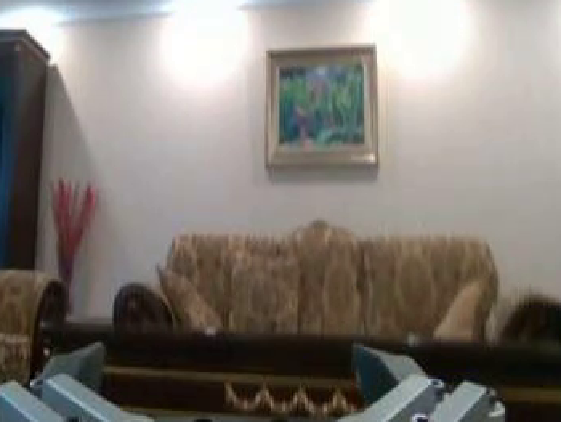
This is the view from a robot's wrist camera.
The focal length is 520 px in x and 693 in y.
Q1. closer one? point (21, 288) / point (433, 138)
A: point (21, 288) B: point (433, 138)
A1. A

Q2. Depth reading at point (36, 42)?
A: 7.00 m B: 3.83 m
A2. B

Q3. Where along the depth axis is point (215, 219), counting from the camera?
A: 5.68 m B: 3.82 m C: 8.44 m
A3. B

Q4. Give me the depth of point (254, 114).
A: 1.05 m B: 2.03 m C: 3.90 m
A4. C

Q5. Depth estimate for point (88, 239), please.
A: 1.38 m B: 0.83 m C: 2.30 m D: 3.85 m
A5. D

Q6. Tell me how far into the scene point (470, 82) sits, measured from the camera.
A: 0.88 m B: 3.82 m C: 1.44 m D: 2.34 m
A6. B

